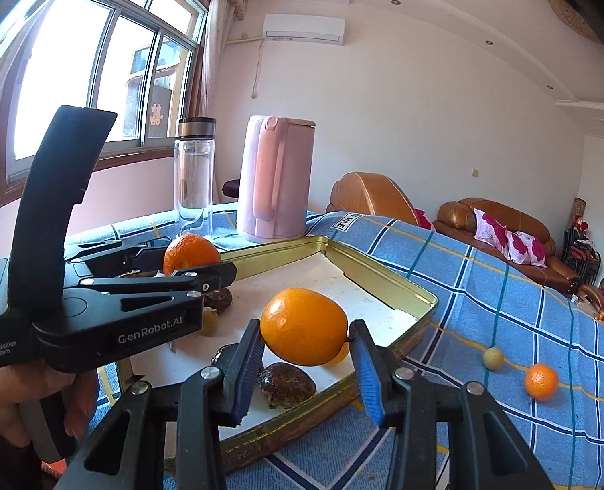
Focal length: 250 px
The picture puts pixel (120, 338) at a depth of 6.9 cm.
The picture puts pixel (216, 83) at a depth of 205.9 cm.
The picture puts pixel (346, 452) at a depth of 11.9 cm.
